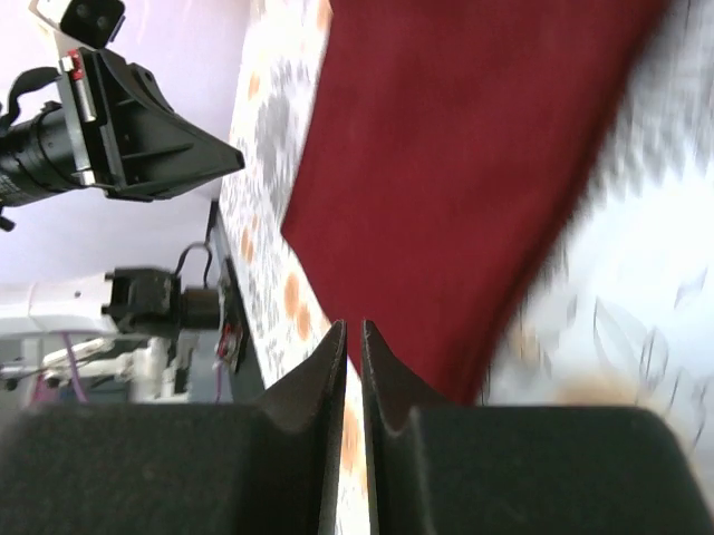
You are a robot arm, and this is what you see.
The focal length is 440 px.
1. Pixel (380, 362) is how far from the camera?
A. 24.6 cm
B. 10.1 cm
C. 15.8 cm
B. 10.1 cm
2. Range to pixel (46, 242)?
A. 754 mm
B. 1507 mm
A. 754 mm
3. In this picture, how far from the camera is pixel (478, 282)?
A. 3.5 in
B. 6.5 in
B. 6.5 in
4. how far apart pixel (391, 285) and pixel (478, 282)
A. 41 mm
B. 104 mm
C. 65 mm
C. 65 mm
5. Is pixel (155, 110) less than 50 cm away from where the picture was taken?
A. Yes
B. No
A. Yes
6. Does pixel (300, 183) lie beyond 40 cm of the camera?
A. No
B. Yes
A. No
